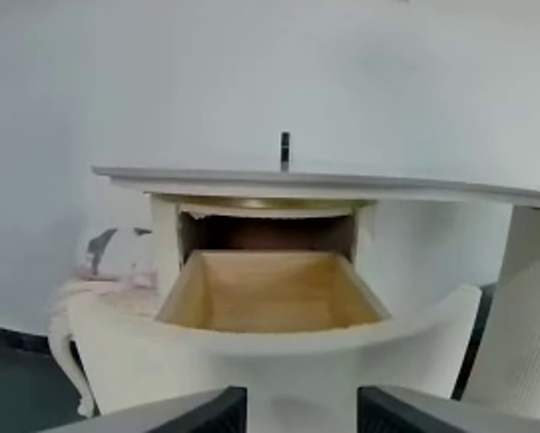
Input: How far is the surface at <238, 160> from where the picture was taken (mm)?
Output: about 899 millimeters
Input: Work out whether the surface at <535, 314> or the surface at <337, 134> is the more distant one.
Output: the surface at <337, 134>
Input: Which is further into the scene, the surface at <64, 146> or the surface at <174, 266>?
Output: the surface at <64, 146>
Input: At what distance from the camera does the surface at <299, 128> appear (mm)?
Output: about 878 millimeters
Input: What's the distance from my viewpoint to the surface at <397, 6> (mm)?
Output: about 800 millimeters
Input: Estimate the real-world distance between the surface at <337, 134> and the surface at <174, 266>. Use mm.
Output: about 646 millimeters
